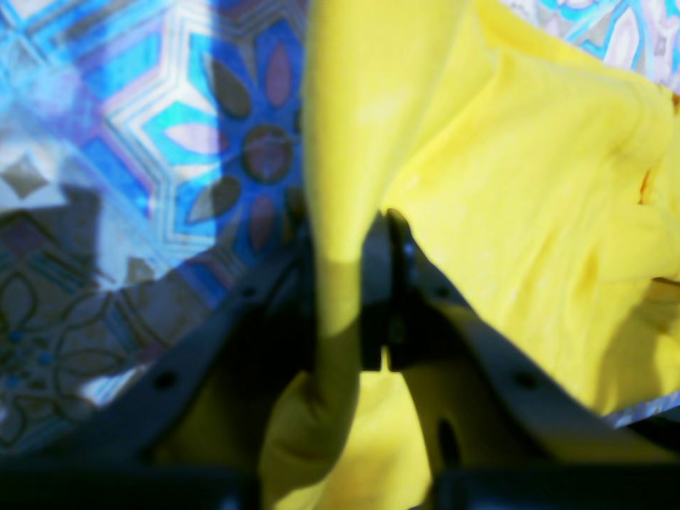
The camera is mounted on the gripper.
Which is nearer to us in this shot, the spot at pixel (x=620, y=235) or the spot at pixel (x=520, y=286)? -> spot at pixel (x=520, y=286)
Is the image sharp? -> No, it looks soft and blurry, especially along the strip nearest the camera.
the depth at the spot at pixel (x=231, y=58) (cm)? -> 11
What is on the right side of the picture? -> A crumpled yellow cloth
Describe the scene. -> A crumpled yellow cloth lies on a blue and white surface with a floral, geometric pattern. Part of the cloth rises close to the camera in the middle, above the dark gripper at the bottom. Strong light and dark shadows fall across the scene.
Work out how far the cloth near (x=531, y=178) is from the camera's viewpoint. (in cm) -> 17
